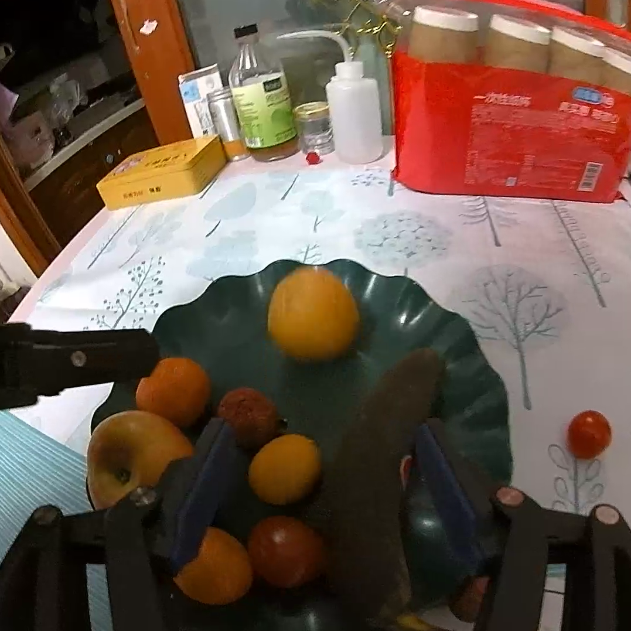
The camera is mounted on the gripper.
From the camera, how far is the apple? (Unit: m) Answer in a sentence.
The distance from the camera to the apple is 0.138 m.
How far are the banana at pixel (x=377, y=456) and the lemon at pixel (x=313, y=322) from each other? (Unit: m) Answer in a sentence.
As the crow flies, the banana to the lemon is 0.081 m.
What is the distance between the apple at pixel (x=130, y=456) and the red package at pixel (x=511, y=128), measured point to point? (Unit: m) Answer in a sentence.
The estimated distance from the red package to the apple is 0.374 m.
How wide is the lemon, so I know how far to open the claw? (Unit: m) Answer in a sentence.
A gripper closing on the lemon needs an opening of about 0.054 m.
